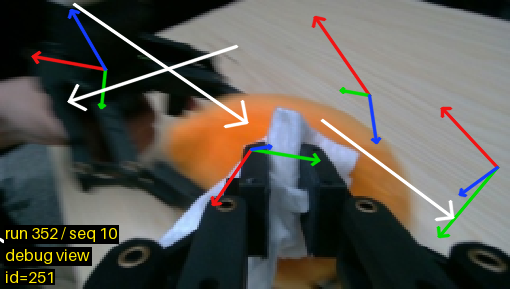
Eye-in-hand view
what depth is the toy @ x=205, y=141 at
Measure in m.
0.118 metres
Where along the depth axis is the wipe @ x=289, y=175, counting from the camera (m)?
0.094 metres
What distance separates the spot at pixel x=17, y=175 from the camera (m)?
1.251 metres
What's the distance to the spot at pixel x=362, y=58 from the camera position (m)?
0.357 metres
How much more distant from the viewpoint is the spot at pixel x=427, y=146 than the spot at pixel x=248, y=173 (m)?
0.171 metres
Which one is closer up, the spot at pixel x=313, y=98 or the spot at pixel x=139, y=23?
the spot at pixel x=139, y=23
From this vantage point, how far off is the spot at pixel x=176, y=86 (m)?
0.183 metres
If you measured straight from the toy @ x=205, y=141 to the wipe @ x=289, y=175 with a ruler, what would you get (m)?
0.044 metres
